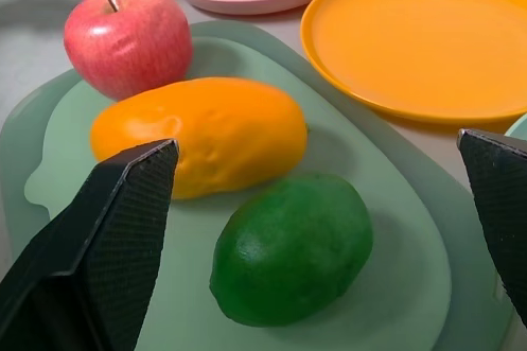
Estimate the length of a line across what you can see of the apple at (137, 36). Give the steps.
Real size: about 7.3 cm
Edge pixels: (70, 59), (186, 20)
Apparent size = sqrt((186 - 70)^2 + (59 - 20)^2) = 122 px
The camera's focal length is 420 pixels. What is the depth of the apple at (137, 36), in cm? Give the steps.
Distance from the camera = focal length * real size / apparent size = 420 * 7.3 / 122 = 25.1 cm
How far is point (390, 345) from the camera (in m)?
0.162
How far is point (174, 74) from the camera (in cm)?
26.3
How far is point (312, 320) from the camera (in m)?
0.173
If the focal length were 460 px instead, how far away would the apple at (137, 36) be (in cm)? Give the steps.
Distance from the camera = focal length * real size / apparent size = 460 * 7.3 / 122 = 27.5 cm
